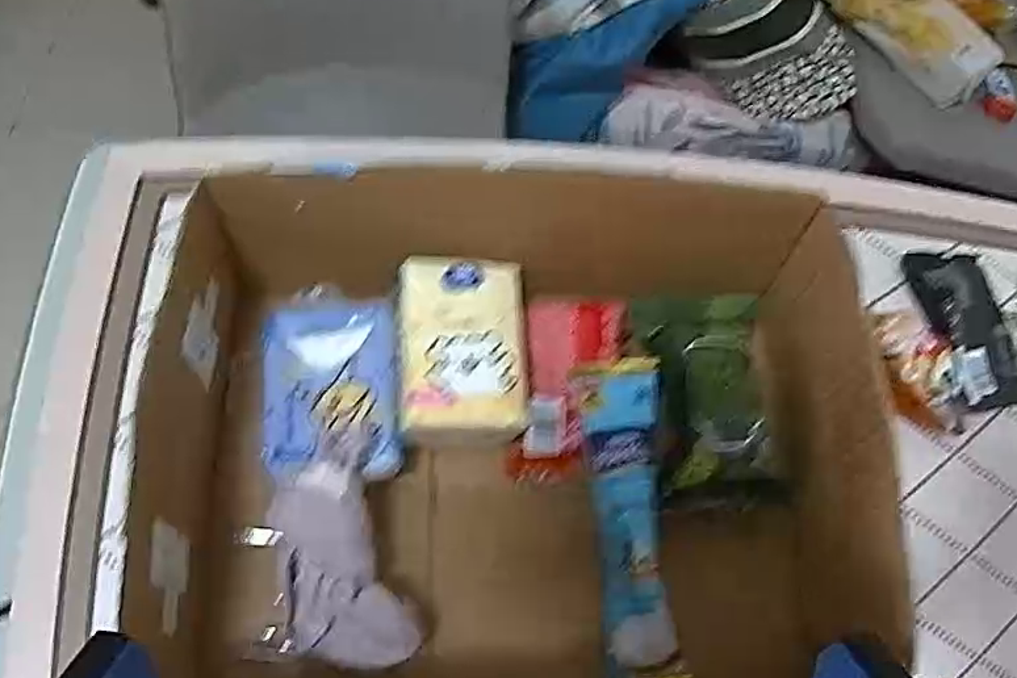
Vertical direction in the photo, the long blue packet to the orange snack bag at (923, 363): up.
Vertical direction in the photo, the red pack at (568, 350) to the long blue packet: down.
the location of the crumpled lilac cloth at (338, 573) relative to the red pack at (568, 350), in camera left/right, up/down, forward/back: 11 cm to the left, 10 cm down and 7 cm back
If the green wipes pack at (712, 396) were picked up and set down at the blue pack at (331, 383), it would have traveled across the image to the left.
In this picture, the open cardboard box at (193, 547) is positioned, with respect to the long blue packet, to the left.
